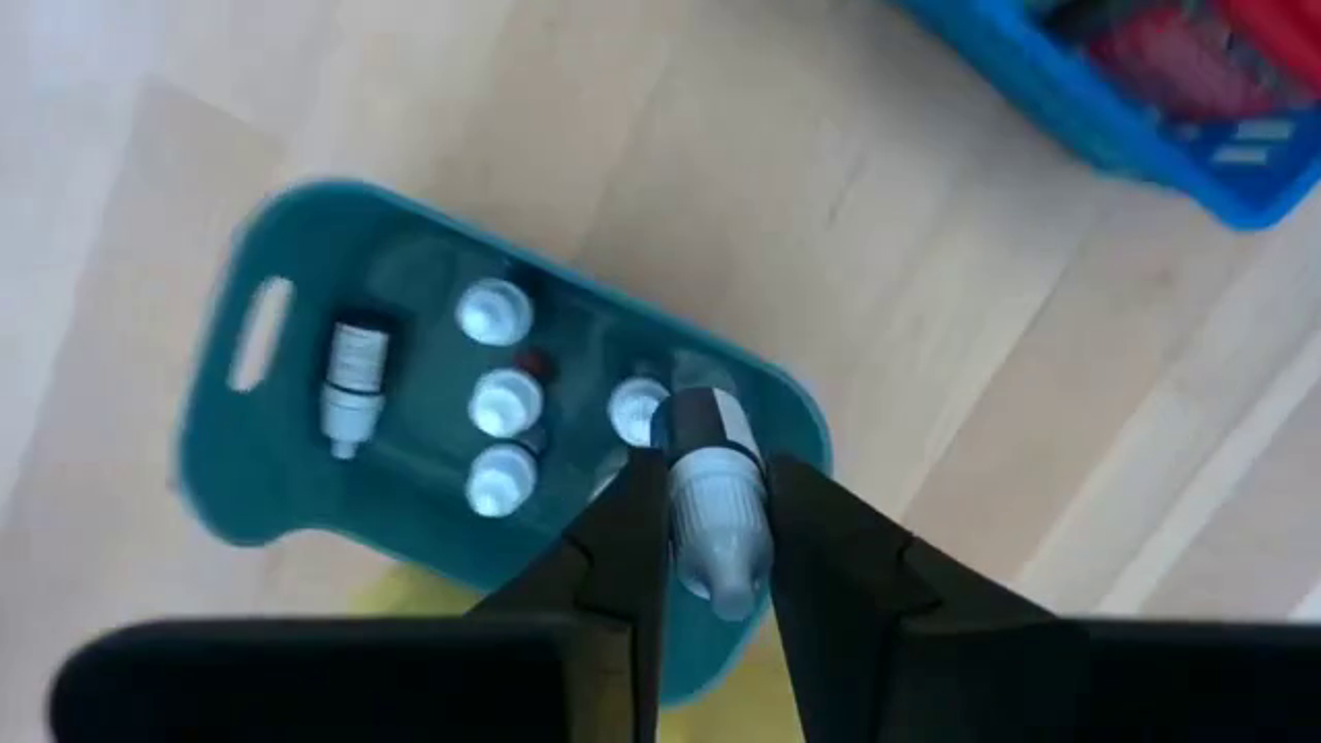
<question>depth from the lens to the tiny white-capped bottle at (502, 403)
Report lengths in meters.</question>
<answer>0.18 m</answer>
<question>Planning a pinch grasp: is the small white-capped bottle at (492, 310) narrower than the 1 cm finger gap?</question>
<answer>no</answer>
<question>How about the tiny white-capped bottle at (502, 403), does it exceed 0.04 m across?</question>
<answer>no</answer>
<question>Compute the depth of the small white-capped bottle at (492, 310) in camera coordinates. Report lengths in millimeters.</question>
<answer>175 mm</answer>
